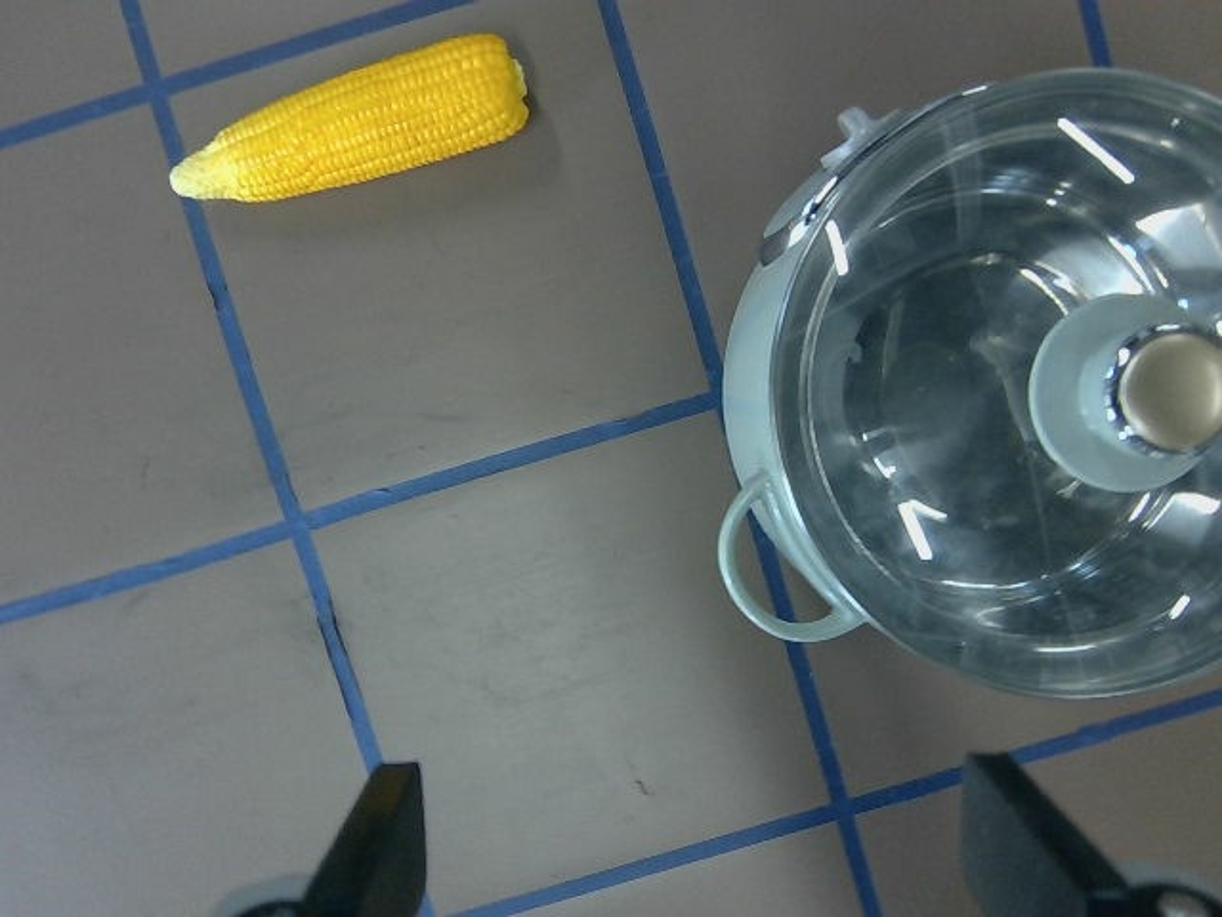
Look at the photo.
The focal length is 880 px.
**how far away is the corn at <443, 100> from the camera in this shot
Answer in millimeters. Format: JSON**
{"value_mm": 419}

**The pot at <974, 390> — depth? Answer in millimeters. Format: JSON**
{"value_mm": 426}

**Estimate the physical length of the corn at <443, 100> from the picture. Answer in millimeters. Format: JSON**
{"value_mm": 182}

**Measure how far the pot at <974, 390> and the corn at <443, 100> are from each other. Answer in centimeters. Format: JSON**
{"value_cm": 29.0}

